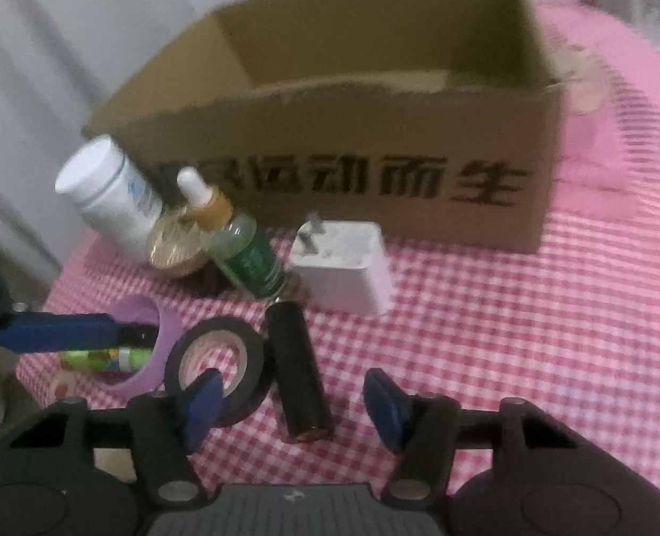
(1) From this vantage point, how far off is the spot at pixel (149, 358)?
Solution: 208mm
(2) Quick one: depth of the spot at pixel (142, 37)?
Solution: 1077mm
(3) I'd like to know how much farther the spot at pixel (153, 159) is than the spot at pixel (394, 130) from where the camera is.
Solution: 71mm
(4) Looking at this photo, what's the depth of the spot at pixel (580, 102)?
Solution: 260mm
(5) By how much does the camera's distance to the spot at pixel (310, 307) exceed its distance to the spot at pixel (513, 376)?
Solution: 54mm
